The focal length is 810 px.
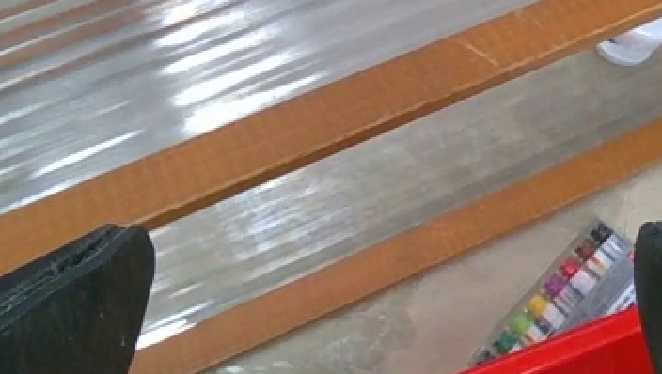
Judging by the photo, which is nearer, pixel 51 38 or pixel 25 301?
pixel 25 301

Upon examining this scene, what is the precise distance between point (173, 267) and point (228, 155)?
158 millimetres

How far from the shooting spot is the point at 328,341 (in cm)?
39.6

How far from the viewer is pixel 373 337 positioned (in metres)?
0.396

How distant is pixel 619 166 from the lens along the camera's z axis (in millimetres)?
387

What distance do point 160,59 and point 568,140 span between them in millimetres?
212

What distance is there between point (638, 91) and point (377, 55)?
14.1 centimetres

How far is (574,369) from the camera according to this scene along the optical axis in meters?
0.378

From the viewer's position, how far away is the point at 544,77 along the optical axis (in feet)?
1.362

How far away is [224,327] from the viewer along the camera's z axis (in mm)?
374

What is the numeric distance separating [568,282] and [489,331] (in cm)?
4.5

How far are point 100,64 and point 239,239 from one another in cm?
11.3

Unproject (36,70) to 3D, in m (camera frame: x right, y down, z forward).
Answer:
(-0.143, -0.058, 0.413)

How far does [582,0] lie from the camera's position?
260 millimetres

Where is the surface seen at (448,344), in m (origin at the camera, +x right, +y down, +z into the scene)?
(0.058, 0.075, 0.395)

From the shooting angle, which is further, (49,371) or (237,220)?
(237,220)

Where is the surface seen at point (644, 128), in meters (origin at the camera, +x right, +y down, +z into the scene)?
(0.159, -0.029, 0.393)

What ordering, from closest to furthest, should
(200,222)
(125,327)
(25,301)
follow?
(25,301) < (125,327) < (200,222)

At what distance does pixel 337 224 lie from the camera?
15.67 inches

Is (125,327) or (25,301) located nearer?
(25,301)

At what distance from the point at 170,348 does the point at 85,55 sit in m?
0.152

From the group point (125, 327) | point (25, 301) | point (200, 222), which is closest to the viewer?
point (25, 301)

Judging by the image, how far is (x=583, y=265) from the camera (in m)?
0.392
